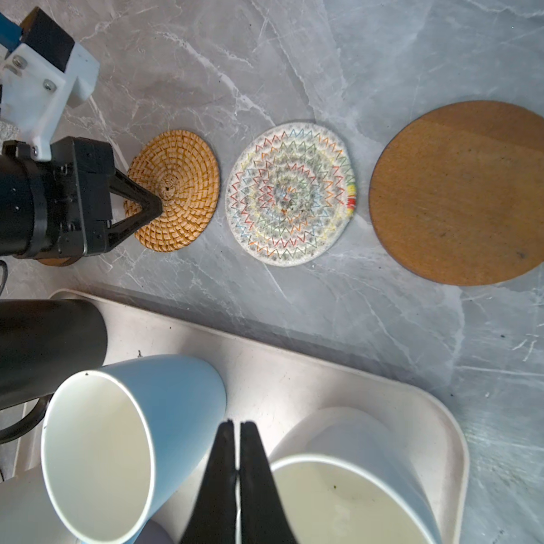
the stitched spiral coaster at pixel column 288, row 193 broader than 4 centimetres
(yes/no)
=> Yes.
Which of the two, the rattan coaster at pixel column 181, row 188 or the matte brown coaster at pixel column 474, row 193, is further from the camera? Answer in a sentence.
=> Measured from the camera, the farther of the rattan coaster at pixel column 181, row 188 and the matte brown coaster at pixel column 474, row 193 is the rattan coaster.
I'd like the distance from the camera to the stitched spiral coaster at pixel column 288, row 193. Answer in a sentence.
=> The camera sees the stitched spiral coaster at pixel column 288, row 193 at a depth of 23.9 centimetres.
